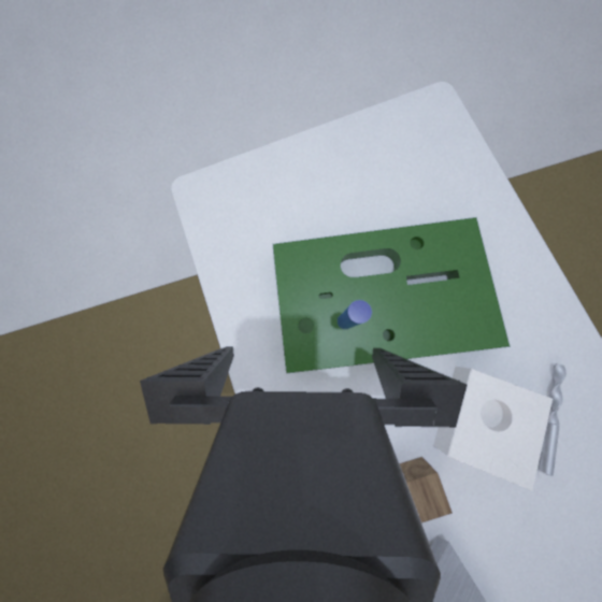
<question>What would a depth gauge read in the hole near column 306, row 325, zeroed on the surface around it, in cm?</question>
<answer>0.3</answer>
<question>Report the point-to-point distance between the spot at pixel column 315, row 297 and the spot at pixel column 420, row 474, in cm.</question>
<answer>13.6</answer>
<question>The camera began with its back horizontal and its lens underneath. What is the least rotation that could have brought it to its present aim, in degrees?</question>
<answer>10</answer>
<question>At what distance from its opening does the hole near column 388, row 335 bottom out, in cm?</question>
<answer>1.2</answer>
